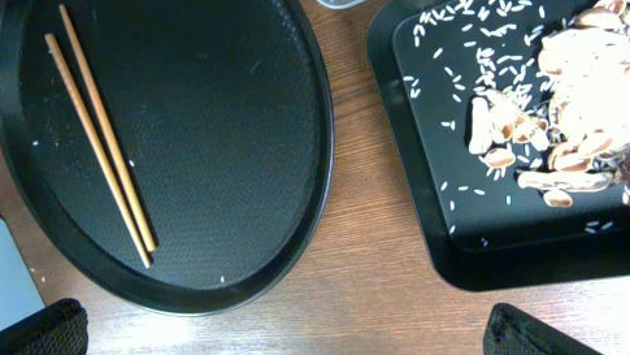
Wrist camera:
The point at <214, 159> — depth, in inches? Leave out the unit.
14.0
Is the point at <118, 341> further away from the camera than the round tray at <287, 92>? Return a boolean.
True
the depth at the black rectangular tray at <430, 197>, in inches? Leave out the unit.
11.8
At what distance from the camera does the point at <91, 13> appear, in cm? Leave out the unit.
35.5
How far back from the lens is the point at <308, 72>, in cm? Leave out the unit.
30.6
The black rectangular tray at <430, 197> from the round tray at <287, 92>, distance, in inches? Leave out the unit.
5.0
